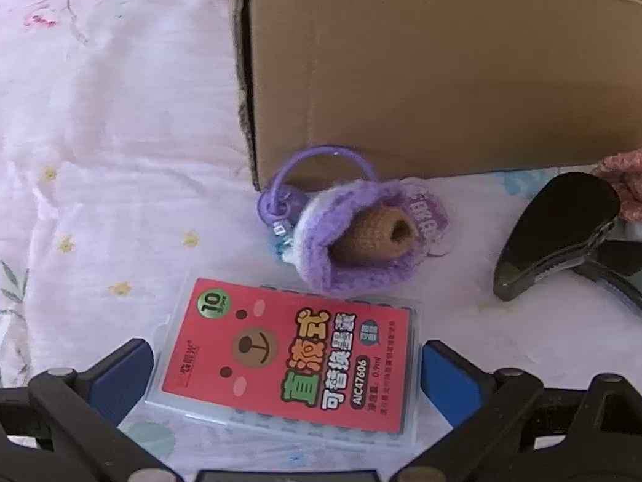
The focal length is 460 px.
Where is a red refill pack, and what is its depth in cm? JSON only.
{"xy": [293, 356], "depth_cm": 14.0}
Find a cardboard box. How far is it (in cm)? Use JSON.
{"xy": [477, 69], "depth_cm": 14.0}
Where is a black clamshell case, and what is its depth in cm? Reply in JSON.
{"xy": [590, 242], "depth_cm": 16.1}
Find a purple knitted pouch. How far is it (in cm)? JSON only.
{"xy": [354, 239], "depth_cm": 14.6}
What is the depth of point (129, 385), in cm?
11.9
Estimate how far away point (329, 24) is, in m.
0.119
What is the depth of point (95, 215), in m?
0.185
